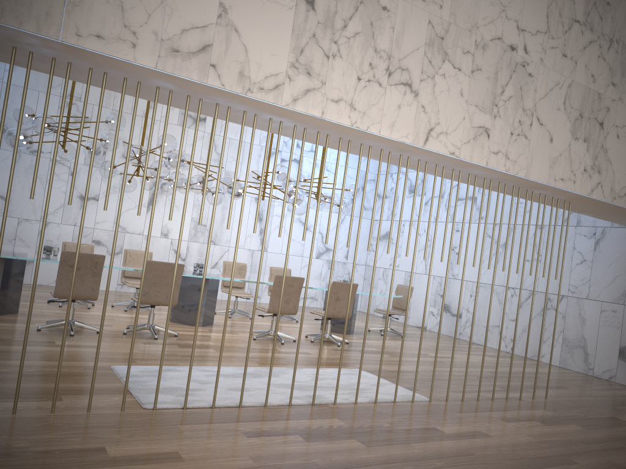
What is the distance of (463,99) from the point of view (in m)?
5.34

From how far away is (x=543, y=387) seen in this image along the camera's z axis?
738 centimetres

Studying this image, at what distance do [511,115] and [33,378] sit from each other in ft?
17.1

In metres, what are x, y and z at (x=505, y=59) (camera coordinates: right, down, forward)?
(2.00, -1.82, 5.62)

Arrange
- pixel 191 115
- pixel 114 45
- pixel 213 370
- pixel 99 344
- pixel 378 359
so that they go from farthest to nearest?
pixel 191 115 > pixel 378 359 > pixel 213 370 > pixel 99 344 > pixel 114 45

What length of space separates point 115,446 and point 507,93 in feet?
15.9

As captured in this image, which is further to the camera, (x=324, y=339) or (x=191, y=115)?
(x=191, y=115)

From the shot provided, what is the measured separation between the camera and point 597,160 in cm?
650

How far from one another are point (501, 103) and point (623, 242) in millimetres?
4750

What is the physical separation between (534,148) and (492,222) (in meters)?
5.52

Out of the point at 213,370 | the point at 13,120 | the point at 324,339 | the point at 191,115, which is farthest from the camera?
the point at 191,115

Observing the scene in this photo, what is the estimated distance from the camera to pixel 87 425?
144 inches

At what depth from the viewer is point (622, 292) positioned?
8.76 meters

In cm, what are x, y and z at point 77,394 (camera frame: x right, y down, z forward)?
(-187, 127, 431)

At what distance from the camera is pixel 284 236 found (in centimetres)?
1342

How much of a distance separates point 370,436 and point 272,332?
3998mm

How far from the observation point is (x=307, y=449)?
3809 millimetres

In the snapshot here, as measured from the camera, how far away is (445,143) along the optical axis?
5239mm

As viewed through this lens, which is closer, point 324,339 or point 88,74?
point 88,74

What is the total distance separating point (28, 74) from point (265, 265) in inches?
384

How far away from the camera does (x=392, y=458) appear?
12.7 feet

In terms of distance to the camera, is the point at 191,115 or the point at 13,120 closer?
the point at 13,120

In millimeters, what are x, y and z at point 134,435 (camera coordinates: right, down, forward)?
(-1186, 1340, 3607)
